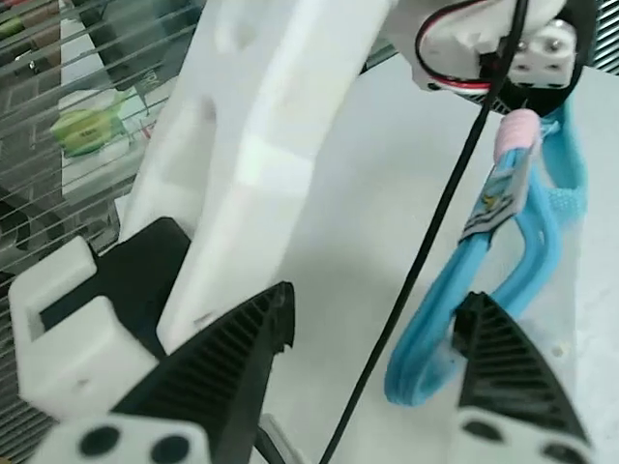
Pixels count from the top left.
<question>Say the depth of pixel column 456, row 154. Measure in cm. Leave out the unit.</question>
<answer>49.5</answer>
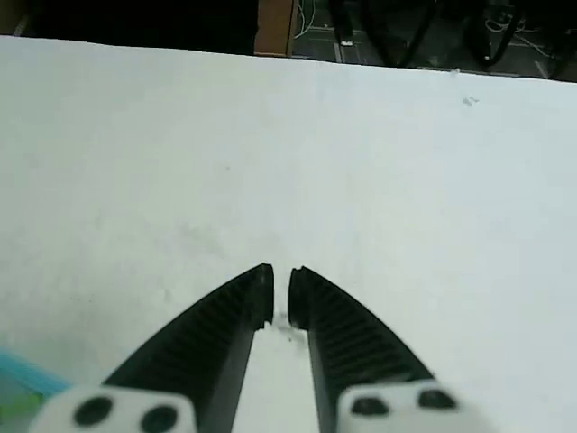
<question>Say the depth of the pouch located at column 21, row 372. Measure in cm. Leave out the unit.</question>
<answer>25.9</answer>
